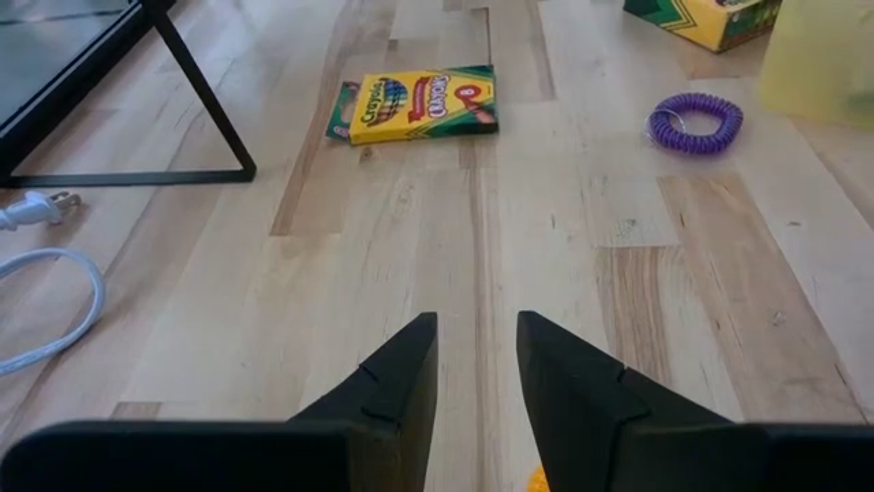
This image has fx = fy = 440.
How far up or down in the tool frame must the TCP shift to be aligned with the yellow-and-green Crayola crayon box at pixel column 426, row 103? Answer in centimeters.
4.7 up
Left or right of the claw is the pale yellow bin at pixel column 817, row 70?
right
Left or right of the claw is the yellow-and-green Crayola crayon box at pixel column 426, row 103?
left
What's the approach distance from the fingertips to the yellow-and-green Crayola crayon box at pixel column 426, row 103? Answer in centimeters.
21.8
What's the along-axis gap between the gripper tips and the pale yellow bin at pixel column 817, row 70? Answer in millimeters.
155
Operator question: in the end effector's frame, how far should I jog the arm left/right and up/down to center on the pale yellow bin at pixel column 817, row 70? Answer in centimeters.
18.9 right, then 6.6 up
